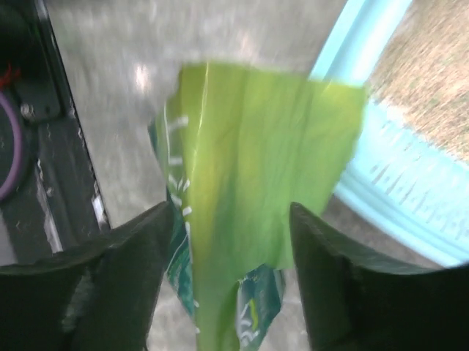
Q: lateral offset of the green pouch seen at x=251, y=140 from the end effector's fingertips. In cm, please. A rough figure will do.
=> 1 cm to the right
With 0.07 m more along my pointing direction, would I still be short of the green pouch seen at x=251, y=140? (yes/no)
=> no
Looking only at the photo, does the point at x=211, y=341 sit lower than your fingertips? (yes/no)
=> yes
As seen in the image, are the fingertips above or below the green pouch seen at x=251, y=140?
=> below
